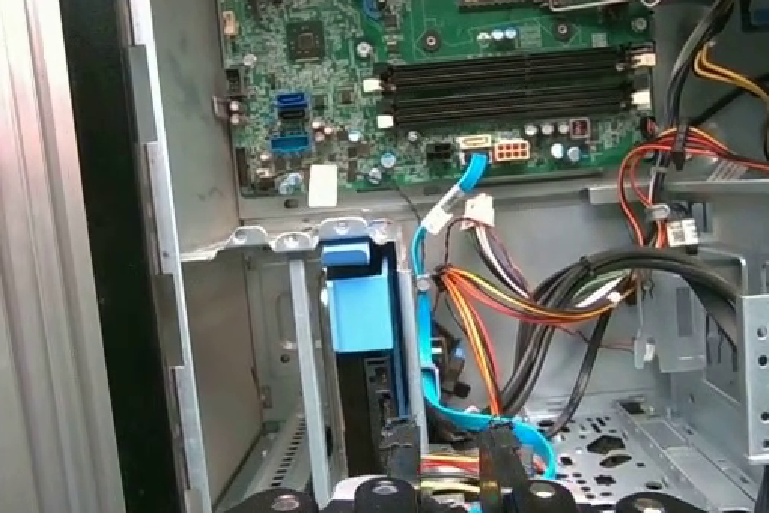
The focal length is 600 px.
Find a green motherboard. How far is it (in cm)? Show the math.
Location: (393, 47)
Edge pixels: (221, 30), (650, 30)
Size in pixels = 650 - 221 = 429 px
True size ≈ 24.7 cm
Distance = focal length × true size / size in pixels = 600 × 24.7 / 429 = 34.5 cm
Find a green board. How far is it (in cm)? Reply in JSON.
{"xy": [300, 42], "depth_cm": 34.3}
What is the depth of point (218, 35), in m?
0.348
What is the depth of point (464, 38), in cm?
34.4
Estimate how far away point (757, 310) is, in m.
0.205
